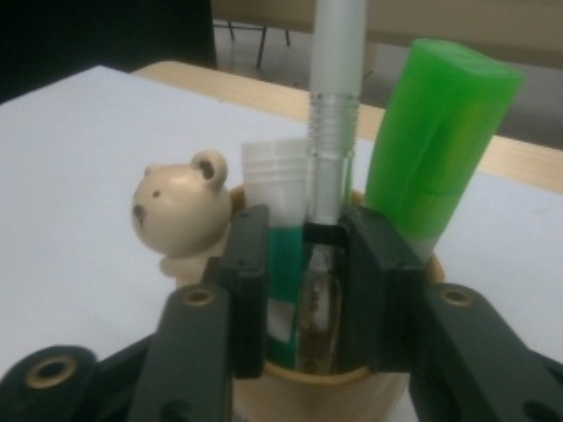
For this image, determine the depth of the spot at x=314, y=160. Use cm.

9.5 centimetres

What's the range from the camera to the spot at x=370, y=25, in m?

1.393 metres

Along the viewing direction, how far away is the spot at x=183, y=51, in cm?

110.6 centimetres

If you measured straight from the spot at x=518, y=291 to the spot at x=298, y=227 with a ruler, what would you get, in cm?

15.3 centimetres

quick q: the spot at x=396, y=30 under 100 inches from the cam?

yes

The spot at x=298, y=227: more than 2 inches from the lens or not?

yes

